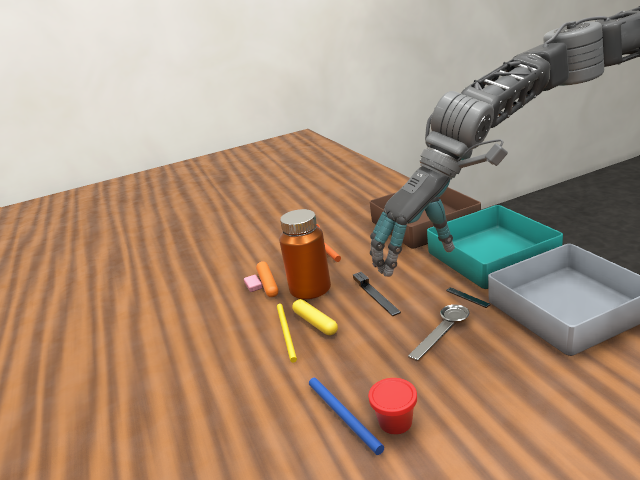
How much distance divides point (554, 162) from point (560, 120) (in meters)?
0.25

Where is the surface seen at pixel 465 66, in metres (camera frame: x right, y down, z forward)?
(0.748, -0.891, 2.794)

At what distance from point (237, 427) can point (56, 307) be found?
2.134 feet

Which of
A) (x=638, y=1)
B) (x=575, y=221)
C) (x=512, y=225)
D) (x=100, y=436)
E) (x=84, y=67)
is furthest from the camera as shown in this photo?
(x=638, y=1)

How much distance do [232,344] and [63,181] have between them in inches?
61.15

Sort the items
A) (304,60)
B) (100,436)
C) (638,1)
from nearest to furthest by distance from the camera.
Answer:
1. (100,436)
2. (304,60)
3. (638,1)

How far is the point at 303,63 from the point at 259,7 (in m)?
0.30

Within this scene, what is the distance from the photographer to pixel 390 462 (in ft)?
2.40

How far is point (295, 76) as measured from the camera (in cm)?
245.5

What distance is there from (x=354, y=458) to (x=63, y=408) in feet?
1.70

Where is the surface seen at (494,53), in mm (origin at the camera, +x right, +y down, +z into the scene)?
(910, -973, 2837)

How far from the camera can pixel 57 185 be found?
2.22 m

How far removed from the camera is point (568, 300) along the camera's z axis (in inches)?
38.87

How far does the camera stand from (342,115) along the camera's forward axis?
8.585ft

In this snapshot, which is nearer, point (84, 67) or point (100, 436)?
point (100, 436)

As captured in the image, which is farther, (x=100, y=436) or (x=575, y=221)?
(x=575, y=221)

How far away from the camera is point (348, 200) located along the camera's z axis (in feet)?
5.14

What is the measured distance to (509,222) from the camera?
123.9cm

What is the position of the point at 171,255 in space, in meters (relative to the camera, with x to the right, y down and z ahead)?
(-0.385, 0.040, 1.410)

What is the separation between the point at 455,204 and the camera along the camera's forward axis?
1.38m

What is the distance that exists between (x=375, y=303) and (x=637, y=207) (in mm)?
2470

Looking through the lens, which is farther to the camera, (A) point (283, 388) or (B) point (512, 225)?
(B) point (512, 225)

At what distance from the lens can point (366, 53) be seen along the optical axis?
2552 mm
